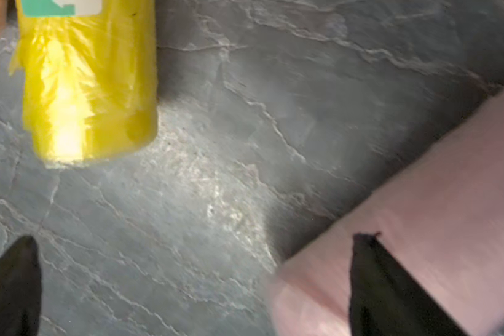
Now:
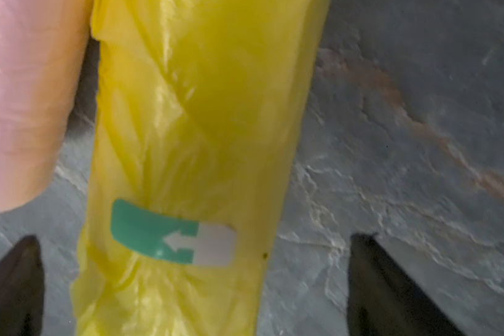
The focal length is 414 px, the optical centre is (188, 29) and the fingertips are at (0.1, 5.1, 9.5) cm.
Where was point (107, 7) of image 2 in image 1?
out of view
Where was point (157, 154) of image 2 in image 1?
out of view
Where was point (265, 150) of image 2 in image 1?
out of view
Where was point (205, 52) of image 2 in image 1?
out of view
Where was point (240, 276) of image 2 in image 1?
[114, 24]
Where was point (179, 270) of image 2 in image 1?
[68, 20]
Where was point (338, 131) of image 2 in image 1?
out of view
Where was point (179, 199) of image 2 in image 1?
out of view
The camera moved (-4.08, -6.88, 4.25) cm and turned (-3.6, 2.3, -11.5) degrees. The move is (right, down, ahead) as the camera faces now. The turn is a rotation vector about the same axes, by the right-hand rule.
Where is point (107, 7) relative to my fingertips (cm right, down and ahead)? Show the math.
Match in image 1: out of view, so can't triangulate
Depth ≈ 9.6 cm
Right of the camera = (x − centre x) × depth ÷ focal length = (107 − 188) × 9.6 ÷ 414 = -1.9 cm
Down from the camera = (y − centre y) × depth ÷ focal length = (7 − 29) × 9.6 ÷ 414 = -0.5 cm
From the fingertips = (right, down, depth) − fingertips = (-1.9, -0.5, 9.6) − (0.1, 5.1, 9.5) = (-2.0, -5.6, 0.1) cm
Would the fingertips close on that exact spot? no
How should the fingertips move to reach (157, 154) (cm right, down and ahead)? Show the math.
Match in image 1: out of view, so can't triangulate
Depth ≈ 8.8 cm
Right of the camera ≈ -0.7 cm
Down from the camera ≈ 2.5 cm
From the fingertips = (right, down, depth) − fingertips = (-0.7, 2.5, 8.8) − (0.1, 5.1, 9.5) = (-0.8, -2.6, -0.7) cm
Would the fingertips close on that exact spot? no
